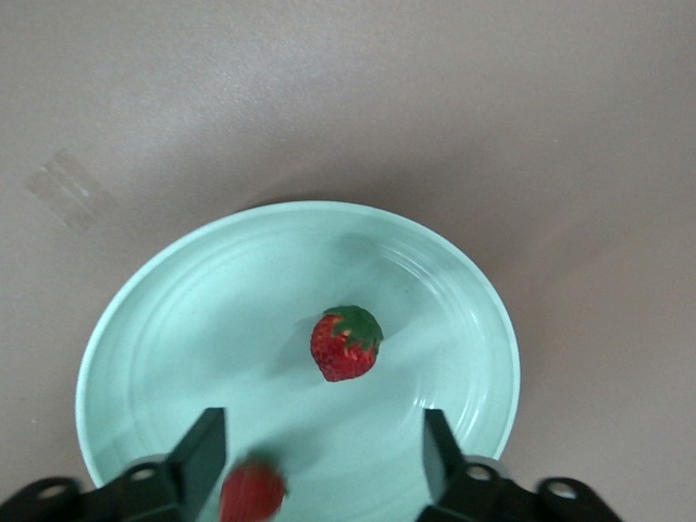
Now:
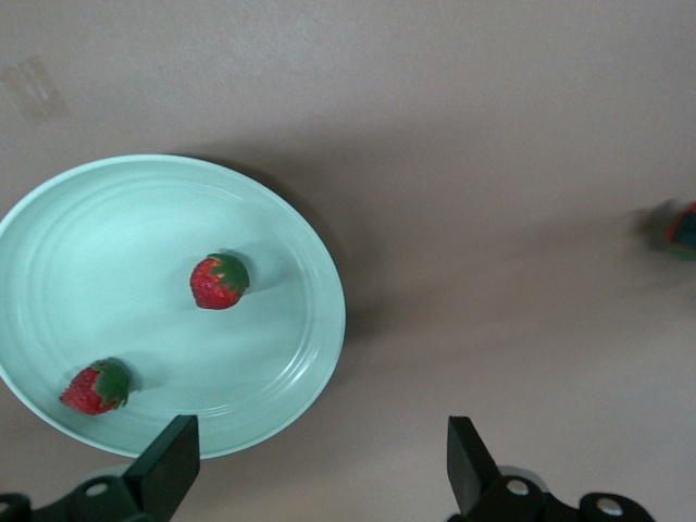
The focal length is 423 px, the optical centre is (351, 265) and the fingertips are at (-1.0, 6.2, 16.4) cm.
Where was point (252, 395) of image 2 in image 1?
[419, 461]
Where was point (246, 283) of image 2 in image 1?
[378, 333]
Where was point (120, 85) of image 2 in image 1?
[162, 149]
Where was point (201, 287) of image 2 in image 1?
[327, 354]
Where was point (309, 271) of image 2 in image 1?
[446, 293]
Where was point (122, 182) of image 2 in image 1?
[200, 262]
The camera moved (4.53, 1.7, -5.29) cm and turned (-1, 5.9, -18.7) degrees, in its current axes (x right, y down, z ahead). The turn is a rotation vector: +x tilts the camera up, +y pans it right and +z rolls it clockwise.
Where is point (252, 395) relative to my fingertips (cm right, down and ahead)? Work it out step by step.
Match in image 1: (419, 461)
Lens distortion: small
Without the rotation = (419, 461) rotated by (1, -5.9, 18.7) degrees = (311, 456)
Disparity in y = 456 - 395 = 61 px
Pixels from centre = 456 - 265 = 191 px
Depth = (focal length * move down - pixels from centre * move ahead) / disparity = (423 * 1.7 - 191 * (-5.29)) / 61 = (719.1 - (-1010.39)) / 61 = 1729.49 / 61 = 28.4 cm
Right of the camera = (x - centre x) * depth / focal length = (252 - 351) * 28.4 / 423 = -6.6 cm
Down from the camera = (y - centre y) * depth / focal length = (395 - 265) * 28.4 / 423 = 8.7 cm
From the fingertips = (right, down, depth) - fingertips = (-6.6, 8.7, 28.4) - (-1.0, 6.2, 16.4) = (-5.6, 2.5, 12.0) cm
Between the fingers? no
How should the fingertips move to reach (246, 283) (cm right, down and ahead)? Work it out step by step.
Match in image 1: (378, 333)
Lens distortion: small
Without the rotation = (378, 333) rotated by (1, -5.9, 18.7) degrees = (313, 324)
Disparity in x = 313 - 246 = 67 px
Pixels from centre = 313 - 351 = -38 px
Depth = (focal length * move right - pixels from centre * move ahead) / disparity = (423 * 4.53 - (-38) * (-5.29)) / 67 = (1916.19 - 201.02) / 67 = 1715.17 / 67 = 25.6 cm
Right of the camera = (x - centre x) * depth / focal length = (246 - 351) * 25.6 / 423 = -6.4 cm
Down from the camera = (y - centre y) * depth / focal length = (283 - 265) * 25.6 / 423 = 1.1 cm
From the fingertips = (right, down, depth) - fingertips = (-6.4, 1.1, 25.6) - (-1.0, 6.2, 16.4) = (-5.4, -5.1, 9.2) cm
Between the fingers? no
